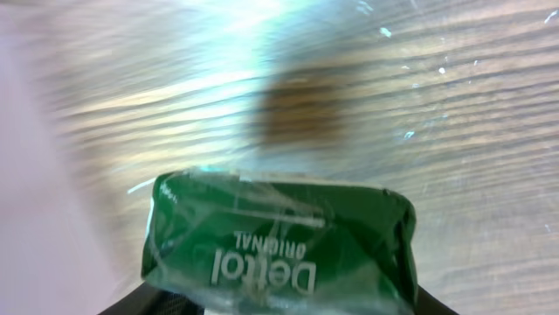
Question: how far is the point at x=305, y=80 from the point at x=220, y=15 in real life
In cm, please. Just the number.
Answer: 5.5

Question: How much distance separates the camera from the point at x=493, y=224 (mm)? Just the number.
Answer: 181

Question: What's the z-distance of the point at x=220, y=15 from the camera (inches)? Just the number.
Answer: 5.7

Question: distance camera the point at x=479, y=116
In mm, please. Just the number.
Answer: 156

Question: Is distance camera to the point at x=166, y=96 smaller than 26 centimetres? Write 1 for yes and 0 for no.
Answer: 1

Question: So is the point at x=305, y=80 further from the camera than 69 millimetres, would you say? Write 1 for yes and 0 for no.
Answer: 1

